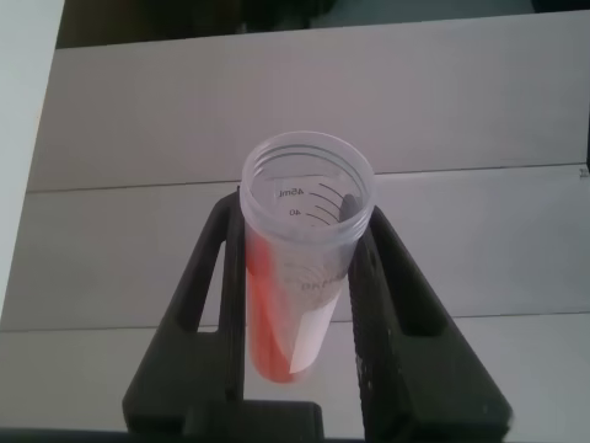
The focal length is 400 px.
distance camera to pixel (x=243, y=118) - 1.104 m
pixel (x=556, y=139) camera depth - 1.153 m
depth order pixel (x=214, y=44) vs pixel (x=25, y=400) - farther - Pixel (x=214, y=44)
